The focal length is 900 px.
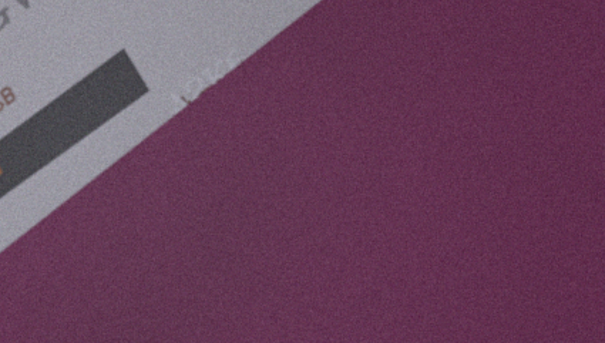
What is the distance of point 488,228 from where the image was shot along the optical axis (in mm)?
245

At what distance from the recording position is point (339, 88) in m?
0.257

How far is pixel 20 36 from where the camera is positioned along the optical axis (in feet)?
0.918

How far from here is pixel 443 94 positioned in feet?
0.823

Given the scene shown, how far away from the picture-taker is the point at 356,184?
0.253 metres

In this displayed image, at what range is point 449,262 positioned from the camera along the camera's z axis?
0.807 feet

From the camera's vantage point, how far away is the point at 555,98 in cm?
24.5

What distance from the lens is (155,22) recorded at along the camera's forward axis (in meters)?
0.271

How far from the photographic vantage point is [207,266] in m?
0.259
